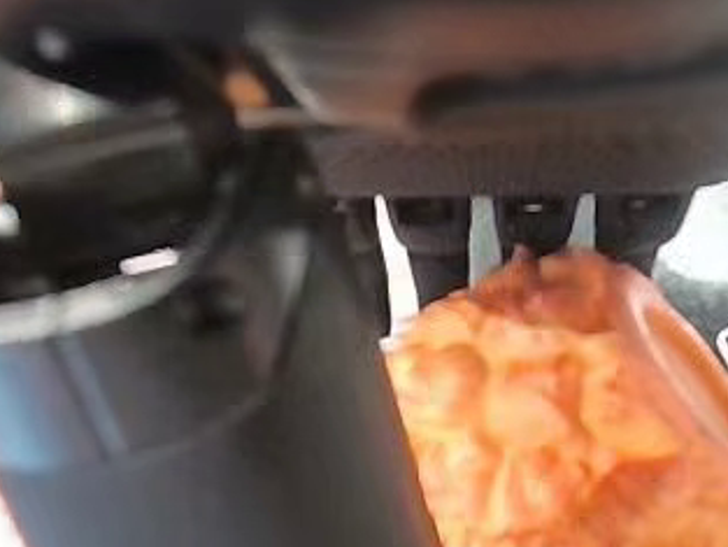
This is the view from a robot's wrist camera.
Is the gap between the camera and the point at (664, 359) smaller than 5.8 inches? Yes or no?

Yes.

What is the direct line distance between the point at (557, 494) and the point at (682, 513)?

About 0.9 inches.

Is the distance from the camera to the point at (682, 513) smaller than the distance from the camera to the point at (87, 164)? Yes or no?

No.

